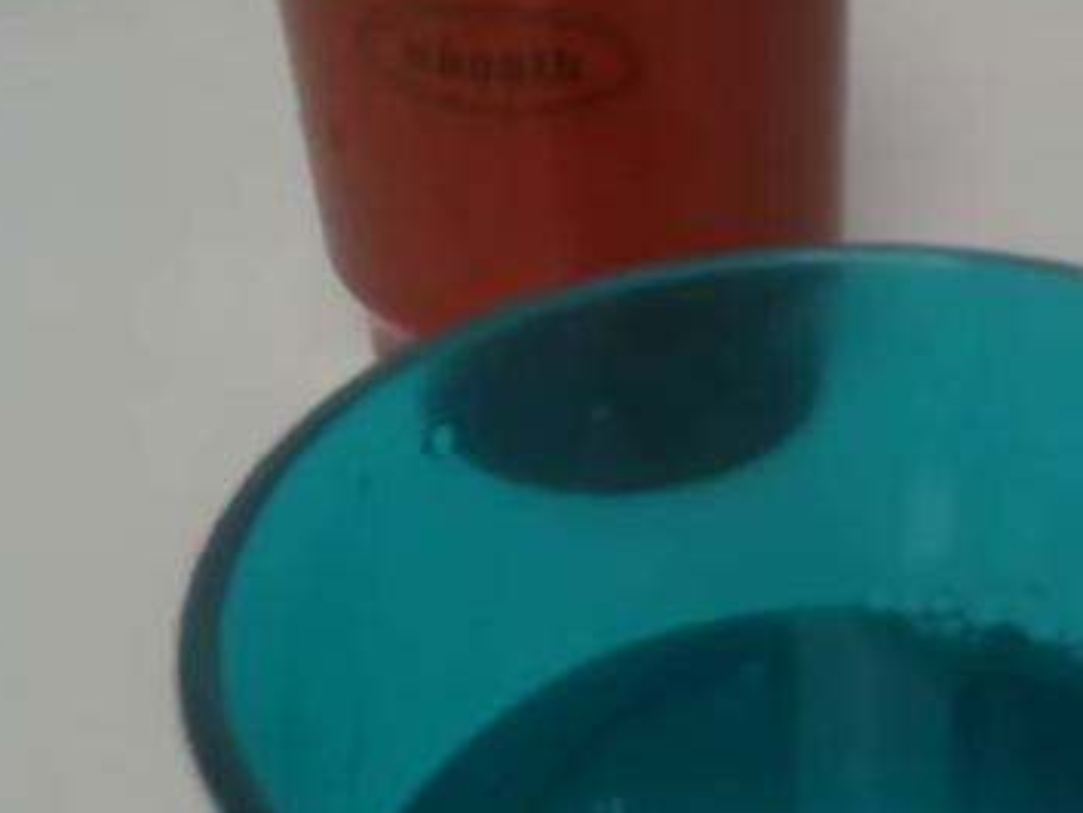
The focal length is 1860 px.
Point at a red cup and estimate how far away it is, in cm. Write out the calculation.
Pixel: (550, 99)
Edges: (305, 130), (839, 130)
Size in pixels = 839 − 305 = 534 px
Physical size ≈ 7.4 cm
Depth = focal length × physical size / size in pixels = 1860 × 7.4 / 534 = 25.8 cm
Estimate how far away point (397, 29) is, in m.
0.233
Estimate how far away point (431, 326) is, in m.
0.263
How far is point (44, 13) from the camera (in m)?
0.426
